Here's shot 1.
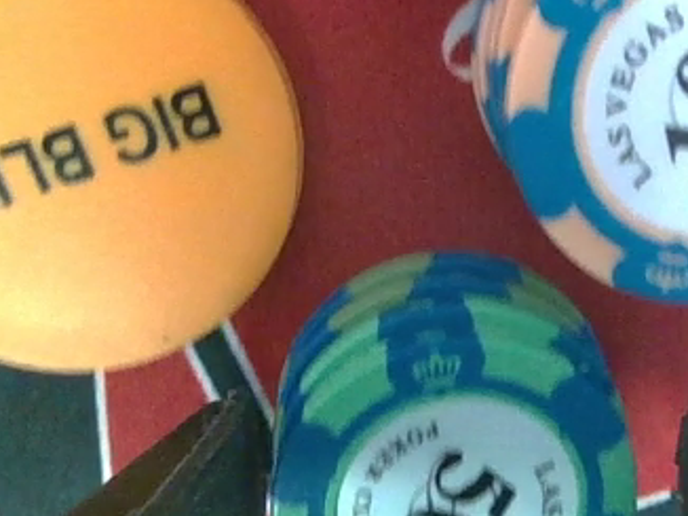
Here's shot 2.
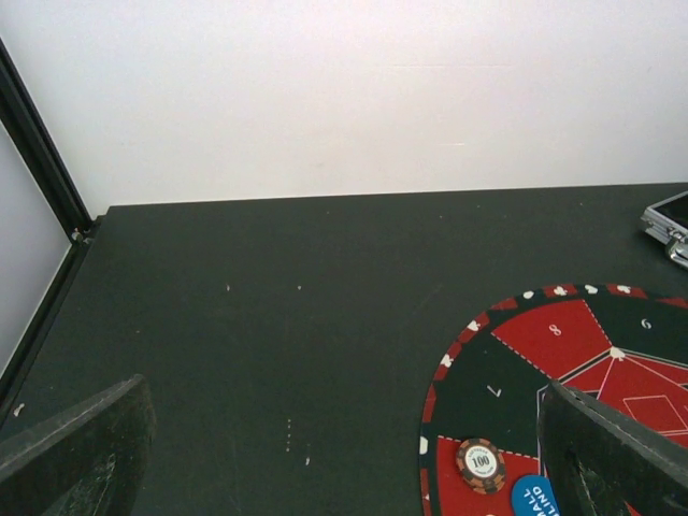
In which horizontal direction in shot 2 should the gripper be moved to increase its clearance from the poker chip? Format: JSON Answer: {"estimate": "left"}
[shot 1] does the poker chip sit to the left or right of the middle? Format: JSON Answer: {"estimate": "right"}
